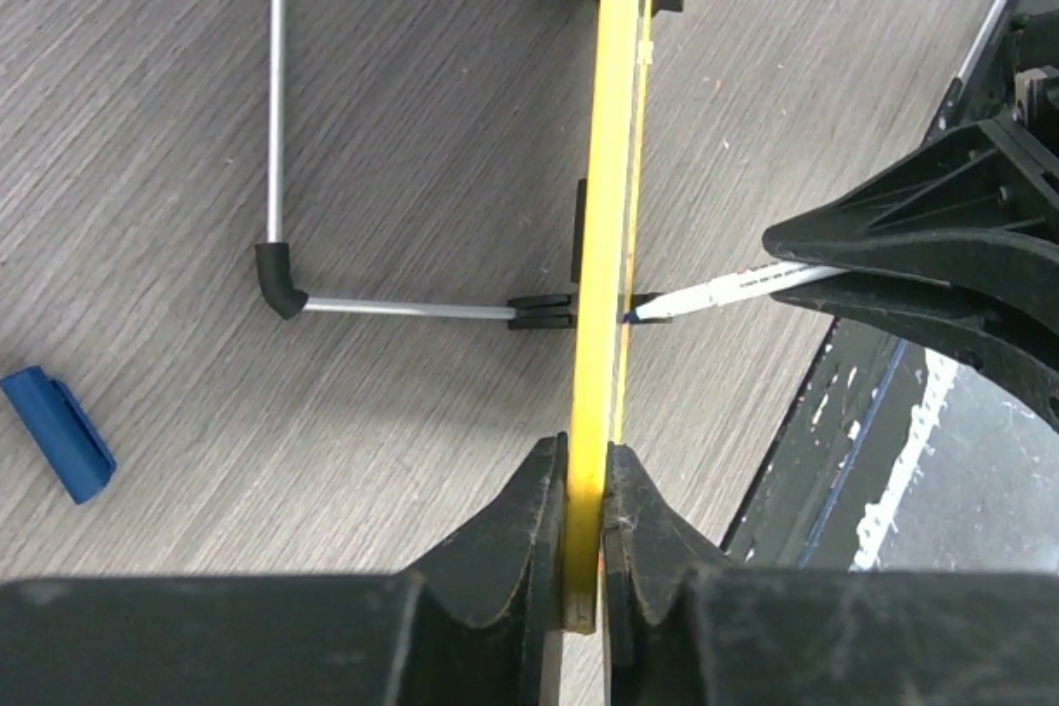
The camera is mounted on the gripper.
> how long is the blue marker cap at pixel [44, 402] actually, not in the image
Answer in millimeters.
41mm
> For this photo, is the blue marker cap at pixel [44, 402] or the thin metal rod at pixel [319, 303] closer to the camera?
The blue marker cap
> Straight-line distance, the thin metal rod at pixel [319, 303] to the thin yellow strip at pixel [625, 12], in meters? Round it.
0.18m
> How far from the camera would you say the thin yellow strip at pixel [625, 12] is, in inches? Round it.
5in
